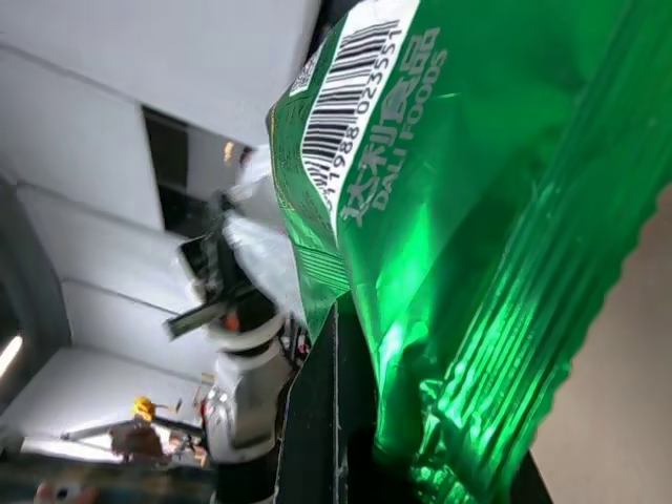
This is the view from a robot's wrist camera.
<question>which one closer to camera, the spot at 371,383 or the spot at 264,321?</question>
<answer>the spot at 371,383</answer>
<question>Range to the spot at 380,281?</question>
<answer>6.1 cm</answer>
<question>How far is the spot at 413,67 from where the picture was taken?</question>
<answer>6.5 cm</answer>
